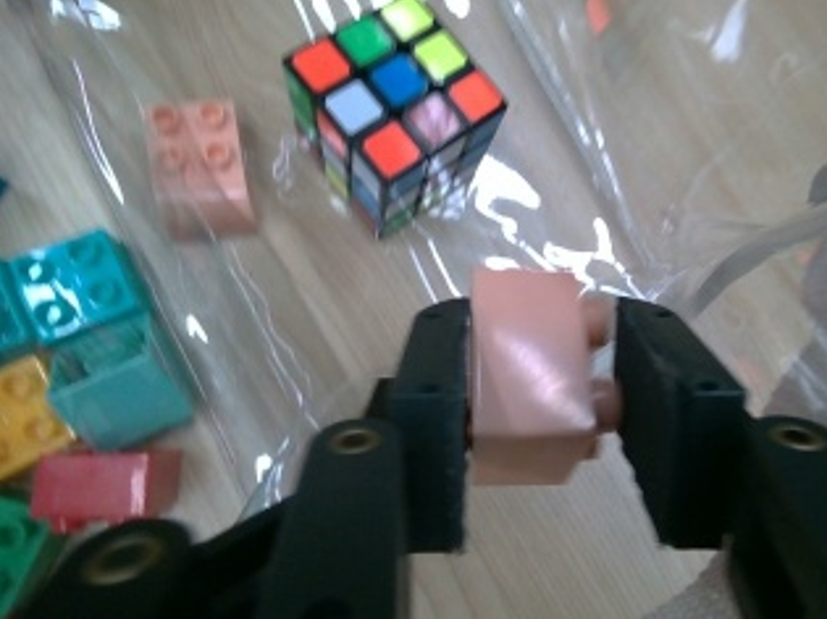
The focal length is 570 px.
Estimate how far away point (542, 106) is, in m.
0.27
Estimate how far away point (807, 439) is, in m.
0.07
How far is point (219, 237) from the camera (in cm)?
22.4
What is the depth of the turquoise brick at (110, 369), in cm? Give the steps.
Actual size ≈ 4.1 cm
Opposite edges: (93, 330), (141, 438)
Size in pixels = √((141 - 93)² + (438 - 330)²) = 118 px
Depth = focal length · actual size / size in pixels = 570 · 4.1 / 118 = 19.8 cm
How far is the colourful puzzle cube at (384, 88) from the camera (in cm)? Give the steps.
Actual size ≈ 6.8 cm
Opposite edges: (347, 28), (448, 191)
Size in pixels = √((448 - 347)² + (191 - 28)²) = 192 px
Depth = focal length · actual size / size in pixels = 570 · 6.8 / 192 = 20.2 cm
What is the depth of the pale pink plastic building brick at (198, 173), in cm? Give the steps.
Actual size ≈ 4.8 cm
Opposite edges: (185, 102), (210, 231)
Size in pixels = √((210 - 185)² + (231 - 102)²) = 131 px
Depth = focal length · actual size / size in pixels = 570 · 4.8 / 131 = 20.9 cm
